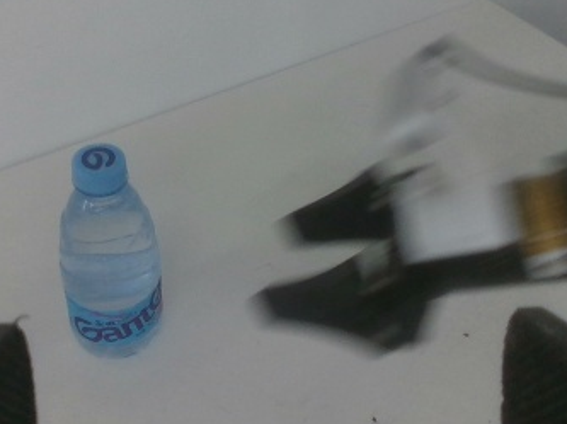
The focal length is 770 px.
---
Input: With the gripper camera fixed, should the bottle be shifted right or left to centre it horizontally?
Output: right
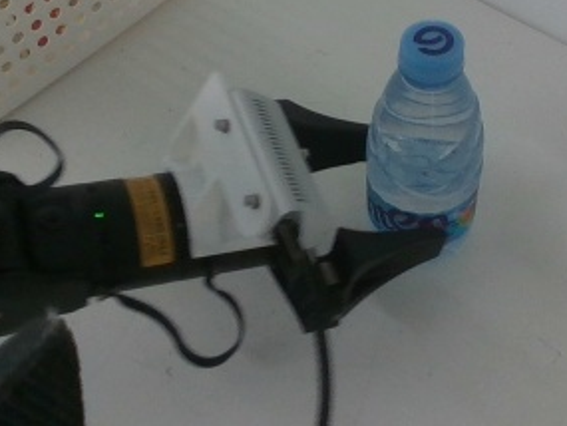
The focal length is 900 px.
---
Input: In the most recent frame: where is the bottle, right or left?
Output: right
